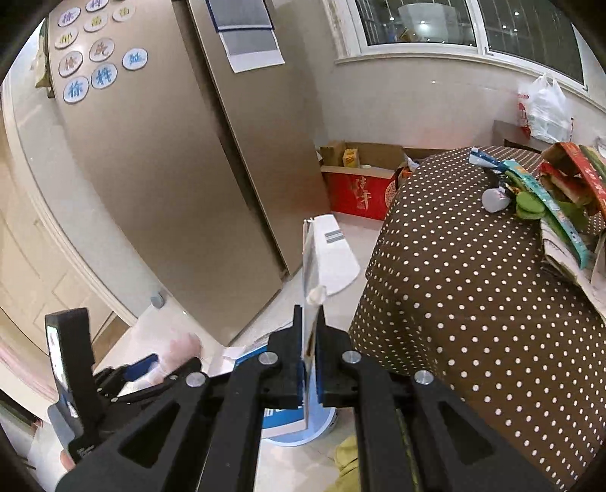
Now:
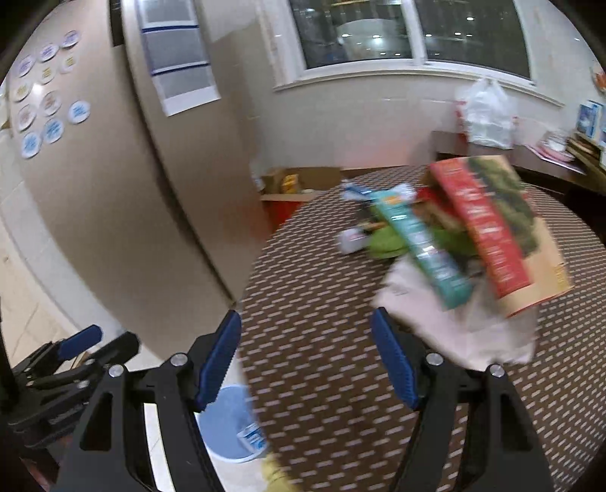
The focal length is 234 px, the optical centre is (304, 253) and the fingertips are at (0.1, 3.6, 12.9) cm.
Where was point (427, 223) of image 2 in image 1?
[551, 195]
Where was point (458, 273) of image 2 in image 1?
[581, 240]
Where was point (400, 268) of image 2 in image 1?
[546, 228]
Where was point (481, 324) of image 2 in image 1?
[599, 285]
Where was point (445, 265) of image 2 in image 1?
[572, 231]
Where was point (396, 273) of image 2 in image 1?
[546, 232]
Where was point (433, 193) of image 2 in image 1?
[553, 169]
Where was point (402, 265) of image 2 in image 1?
[546, 226]
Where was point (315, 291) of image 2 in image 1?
[473, 245]
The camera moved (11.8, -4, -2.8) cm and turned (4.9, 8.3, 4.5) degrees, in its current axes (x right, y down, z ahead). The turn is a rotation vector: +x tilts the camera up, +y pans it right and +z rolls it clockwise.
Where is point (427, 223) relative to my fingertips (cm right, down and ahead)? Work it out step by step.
Same point in image 1: (551, 195)
Lens distortion: too large to triangulate
Estimated depth ≈ 20.2 cm
Right of the camera ≈ 11.8 cm
Down from the camera ≈ -2.9 cm
From the fingertips = (right, down, depth) − fingertips = (11.8, -2.9, 20.2) − (0.1, 3.6, 12.9) = (11.7, -6.5, 7.3) cm
Between the fingers? no
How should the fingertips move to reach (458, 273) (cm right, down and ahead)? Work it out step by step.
Same point in image 1: (581, 240)
Lens distortion: too large to triangulate
Estimated depth ≈ 16.4 cm
Right of the camera ≈ 12.8 cm
Down from the camera ≈ 1.7 cm
From the fingertips = (right, down, depth) − fingertips = (12.8, 1.7, 16.4) − (0.1, 3.6, 12.9) = (12.7, -1.9, 3.5) cm
Between the fingers? no
